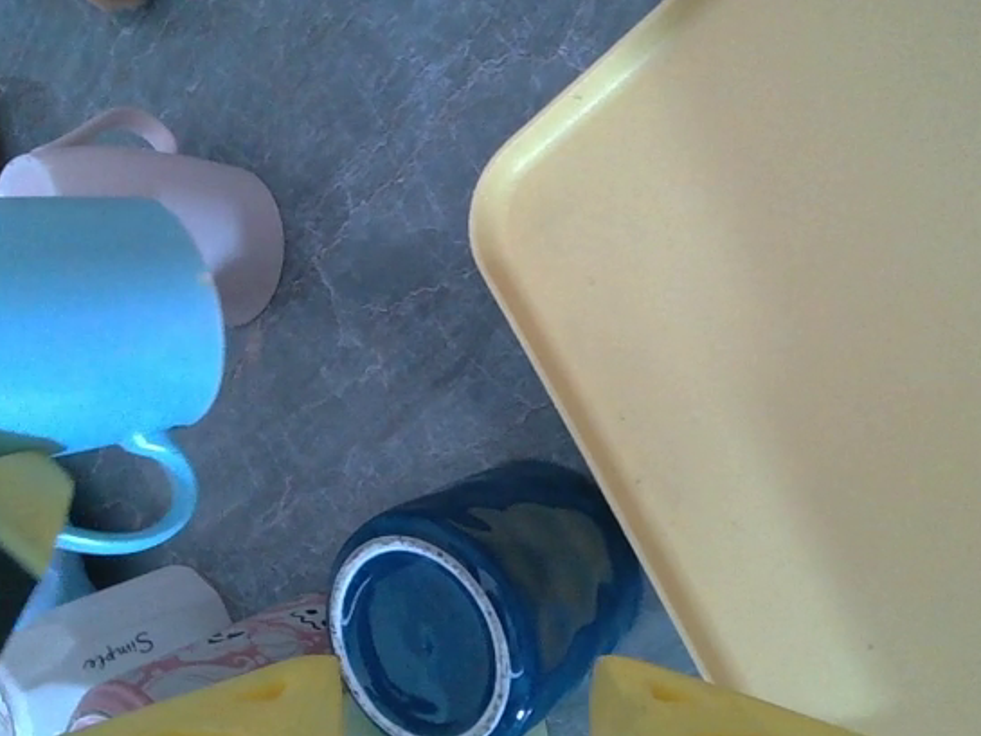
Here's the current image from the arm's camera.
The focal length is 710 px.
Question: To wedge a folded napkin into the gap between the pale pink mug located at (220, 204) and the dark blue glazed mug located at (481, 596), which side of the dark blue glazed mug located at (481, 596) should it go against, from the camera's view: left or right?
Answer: left

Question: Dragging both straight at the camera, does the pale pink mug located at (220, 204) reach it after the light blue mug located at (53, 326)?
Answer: yes

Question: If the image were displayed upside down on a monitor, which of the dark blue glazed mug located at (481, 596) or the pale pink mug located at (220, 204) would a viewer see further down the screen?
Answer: the pale pink mug

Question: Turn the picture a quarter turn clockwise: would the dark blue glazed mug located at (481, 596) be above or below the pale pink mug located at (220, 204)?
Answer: below

